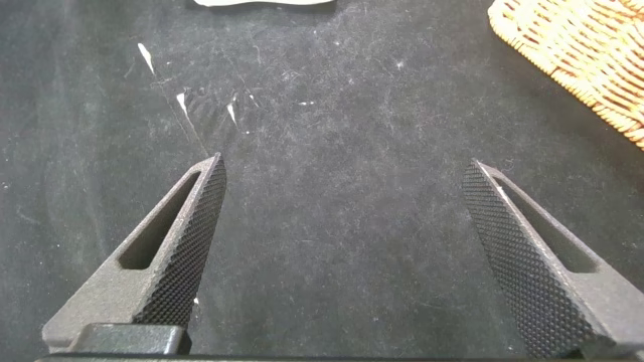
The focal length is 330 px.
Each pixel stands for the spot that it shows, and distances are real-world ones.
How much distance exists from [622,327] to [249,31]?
28.7cm

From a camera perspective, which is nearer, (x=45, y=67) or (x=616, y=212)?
(x=616, y=212)

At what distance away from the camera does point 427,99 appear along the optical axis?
226 mm

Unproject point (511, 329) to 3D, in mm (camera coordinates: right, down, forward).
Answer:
(102, 77, 171)

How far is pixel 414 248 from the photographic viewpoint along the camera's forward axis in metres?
0.19

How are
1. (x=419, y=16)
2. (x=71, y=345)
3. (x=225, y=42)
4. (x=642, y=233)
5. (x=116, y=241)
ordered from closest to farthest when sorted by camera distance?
(x=71, y=345), (x=642, y=233), (x=116, y=241), (x=419, y=16), (x=225, y=42)

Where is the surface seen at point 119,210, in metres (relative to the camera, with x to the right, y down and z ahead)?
(-0.145, 0.019, 0.234)

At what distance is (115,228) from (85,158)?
69 mm

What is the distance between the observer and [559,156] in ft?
0.65

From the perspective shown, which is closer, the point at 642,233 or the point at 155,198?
the point at 642,233

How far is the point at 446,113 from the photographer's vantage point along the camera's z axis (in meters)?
0.22

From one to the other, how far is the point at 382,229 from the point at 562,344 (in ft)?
0.42

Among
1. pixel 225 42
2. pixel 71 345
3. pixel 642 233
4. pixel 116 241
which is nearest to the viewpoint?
pixel 71 345

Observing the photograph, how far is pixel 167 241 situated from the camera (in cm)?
8.4

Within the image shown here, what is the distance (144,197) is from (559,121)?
0.28 metres

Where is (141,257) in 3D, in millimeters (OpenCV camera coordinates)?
(-47, 19, 85)

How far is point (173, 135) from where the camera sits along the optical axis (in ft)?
0.82

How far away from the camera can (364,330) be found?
0.18m

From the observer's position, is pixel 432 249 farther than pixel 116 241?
No

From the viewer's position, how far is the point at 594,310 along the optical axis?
68 mm

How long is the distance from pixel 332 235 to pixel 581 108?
0.578ft

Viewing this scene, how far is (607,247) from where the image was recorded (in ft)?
0.58

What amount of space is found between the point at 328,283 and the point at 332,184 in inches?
2.46
